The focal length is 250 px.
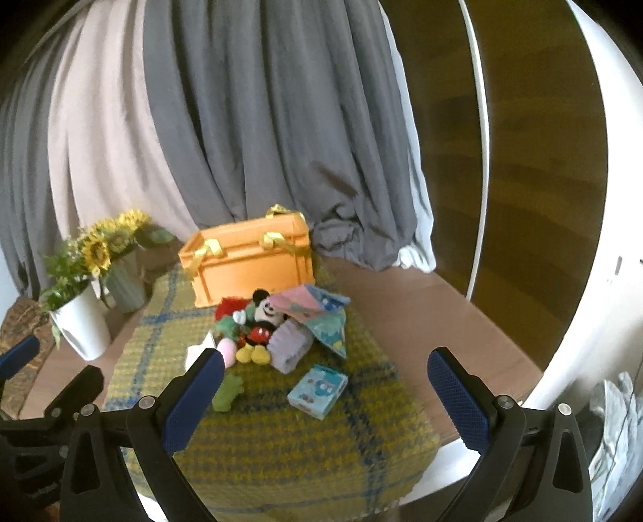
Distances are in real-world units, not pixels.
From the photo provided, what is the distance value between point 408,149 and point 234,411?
0.65 m

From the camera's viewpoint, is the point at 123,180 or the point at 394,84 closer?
the point at 394,84

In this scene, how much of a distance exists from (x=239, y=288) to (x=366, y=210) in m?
0.38

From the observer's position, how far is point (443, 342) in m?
0.39

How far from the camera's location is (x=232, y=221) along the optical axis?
0.68 meters

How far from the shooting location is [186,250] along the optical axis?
19.47 inches

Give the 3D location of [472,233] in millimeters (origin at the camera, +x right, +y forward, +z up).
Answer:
(304, 440, 89)

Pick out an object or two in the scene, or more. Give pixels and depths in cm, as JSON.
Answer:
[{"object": "blue packet", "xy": [317, 392], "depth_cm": 29.3}]

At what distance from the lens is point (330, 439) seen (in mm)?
254

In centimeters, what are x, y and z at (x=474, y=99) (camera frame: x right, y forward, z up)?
(28.1, 31.1, 33.1)

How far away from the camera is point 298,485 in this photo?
20.3cm

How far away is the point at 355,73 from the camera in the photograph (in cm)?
41.9

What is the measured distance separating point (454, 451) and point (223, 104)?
2.806ft

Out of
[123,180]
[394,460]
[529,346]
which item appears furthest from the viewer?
[123,180]

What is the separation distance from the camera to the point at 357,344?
0.40 m

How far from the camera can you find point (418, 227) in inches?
23.89

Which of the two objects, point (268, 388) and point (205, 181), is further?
point (205, 181)

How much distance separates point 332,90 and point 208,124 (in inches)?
12.94
